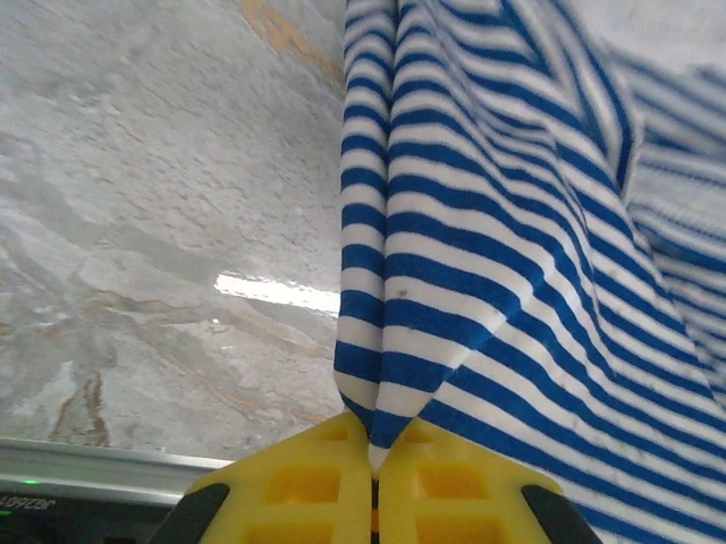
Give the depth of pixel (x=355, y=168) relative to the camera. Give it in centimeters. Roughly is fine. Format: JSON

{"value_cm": 11}

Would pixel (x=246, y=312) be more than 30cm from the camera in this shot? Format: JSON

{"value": false}

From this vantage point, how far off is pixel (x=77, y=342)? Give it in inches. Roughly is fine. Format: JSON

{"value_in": 8}

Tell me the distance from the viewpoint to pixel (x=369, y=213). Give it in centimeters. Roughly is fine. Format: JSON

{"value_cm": 11}

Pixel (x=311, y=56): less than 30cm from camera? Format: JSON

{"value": true}

